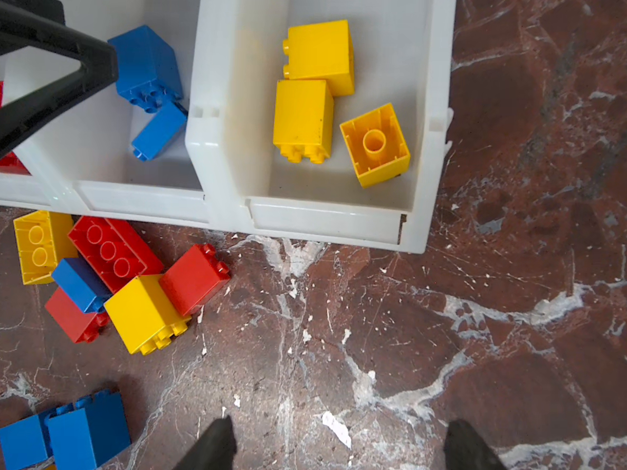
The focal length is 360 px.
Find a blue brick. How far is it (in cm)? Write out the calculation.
Position in the image: (75, 276)
Edge pixels: (60, 260), (104, 309)
Size in the image = √((104 - 60)² + (309 - 260)²) = 66 px
True size ≈ 4.5 cm
Distance from the camera = focal length · true size / size in the image = 360 · 4.5 / 66 = 24.5 cm
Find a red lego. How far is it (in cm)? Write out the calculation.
Position in the image: (195, 278)
Edge pixels: (171, 301), (216, 258)
Size in the image = √((216 - 171)² + (301 - 258)²) = 62 px
True size ≈ 4.3 cm
Distance from the camera = focal length · true size / size in the image = 360 · 4.3 / 62 = 25.0 cm
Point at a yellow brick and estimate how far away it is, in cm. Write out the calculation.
Position in the image: (317, 46)
Edge pixels: (288, 60), (353, 58)
Size in the image = √((353 - 288)² + (60 - 58)²) = 65 px
True size ≈ 4.1 cm
Distance from the camera = focal length · true size / size in the image = 360 · 4.1 / 65 = 22.7 cm
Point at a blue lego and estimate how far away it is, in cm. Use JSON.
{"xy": [149, 83], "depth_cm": 24.4}
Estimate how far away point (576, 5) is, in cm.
23.2
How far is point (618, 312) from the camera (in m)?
0.22
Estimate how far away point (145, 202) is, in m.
0.23
